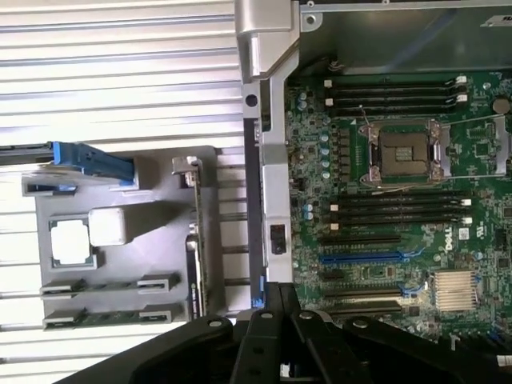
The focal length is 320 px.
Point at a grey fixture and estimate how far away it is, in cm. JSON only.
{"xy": [160, 207], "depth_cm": 35.6}
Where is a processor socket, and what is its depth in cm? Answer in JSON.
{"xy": [404, 151], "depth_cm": 35.5}
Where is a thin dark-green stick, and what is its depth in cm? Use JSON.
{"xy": [102, 318], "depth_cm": 36.5}
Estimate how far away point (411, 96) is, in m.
0.354
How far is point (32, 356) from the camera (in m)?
0.382
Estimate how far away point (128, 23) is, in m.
0.377
